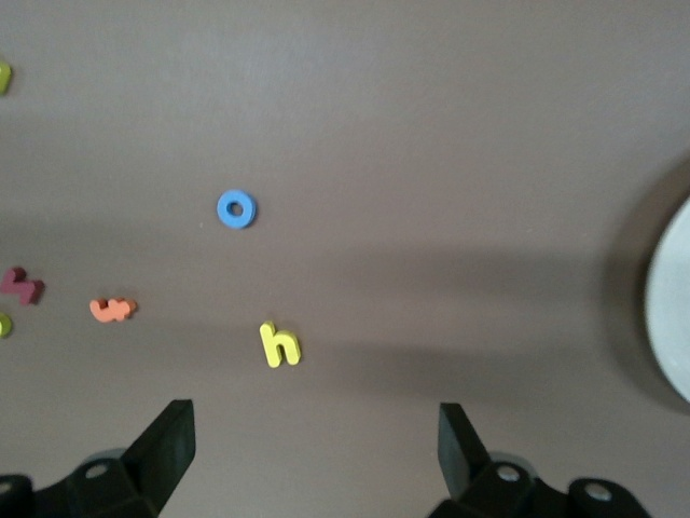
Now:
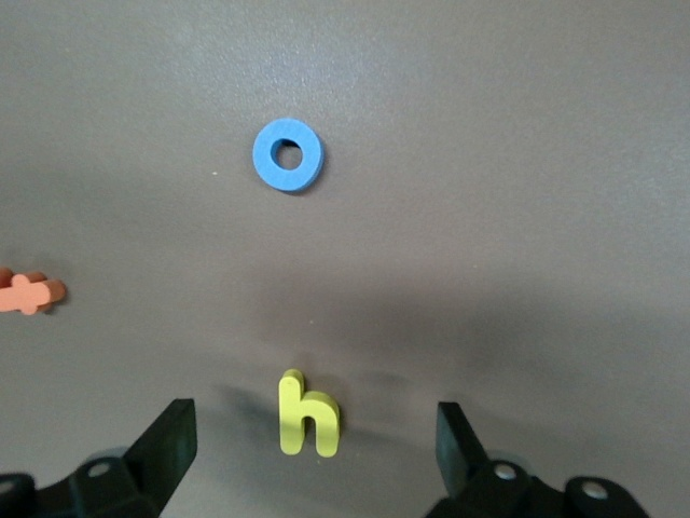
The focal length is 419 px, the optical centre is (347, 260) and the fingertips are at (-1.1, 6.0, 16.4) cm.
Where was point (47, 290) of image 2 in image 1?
[128, 306]
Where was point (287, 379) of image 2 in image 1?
[263, 326]
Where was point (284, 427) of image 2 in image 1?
[267, 353]
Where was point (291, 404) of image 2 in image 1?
[268, 339]
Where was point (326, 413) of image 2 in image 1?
[289, 340]
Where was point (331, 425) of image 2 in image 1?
[293, 346]
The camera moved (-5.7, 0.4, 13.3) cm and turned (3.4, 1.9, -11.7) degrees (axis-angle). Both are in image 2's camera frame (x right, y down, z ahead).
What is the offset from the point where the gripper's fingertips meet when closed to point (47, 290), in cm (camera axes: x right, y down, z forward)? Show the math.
Match in image 1: (128, 306)
Lens distortion: small
Corrected for the turn = (128, 306) rotated by (-3.4, -1.9, 11.7) degrees = (101, 284)
Parallax in x = 101 − 47 = 54 px
Pixels from centre = 101 − 347 = -246 px
Depth = (focal length × move right − pixels from centre × move ahead) / parallax = (419 × (-5.7) − (-246) × 13.3) / 54 = (-2388.3 − (-3271.8)) / 54 = 883.5 / 54 = 16.4 cm
Right of the camera = (x − centre x) × depth / focal length = (47 − 347) × 16.4 / 419 = -11.7 cm
Down from the camera = (y − centre y) × depth / focal length = (290 − 260) × 16.4 / 419 = 1.2 cm
Offset = (right, down, depth) − fingertips = (-11.7, 1.2, 16.4) − (-1.1, 6.0, 16.4) = (-10.6, -4.8, 0.0) cm
If I closed now, would that point be between the fingertips? no
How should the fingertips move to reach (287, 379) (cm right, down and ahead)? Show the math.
Match in image 1: (263, 326)
Lens distortion: small
Corrected for the turn = (263, 326) rotated by (-3.4, -1.9, 11.7) degrees = (233, 332)
Parallax in x = 233 − 287 = -54 px
Pixels from centre = 233 − 347 = -114 px
Depth = (focal length × move right − pixels from centre × move ahead) / parallax = (419 × (-5.7) − (-114) × 13.3) / (-54) = (-2388.3 − (-1516.2)) / (-54) = -872.1 / (-54) = 16.2 cm
Right of the camera = (x − centre x) × depth / focal length = (287 − 347) × 16.2 / 419 = -2.3 cm
Down from the camera = (y − centre y) × depth / focal length = (379 − 260) × 16.2 / 419 = 4.6 cm
Offset = (right, down, depth) − fingertips = (-2.3, 4.6, 16.2) − (-1.1, 6.0, 16.4) = (-1.2, -1.4, -0.2) cm
If I closed now, would that point be between the fingertips? maybe
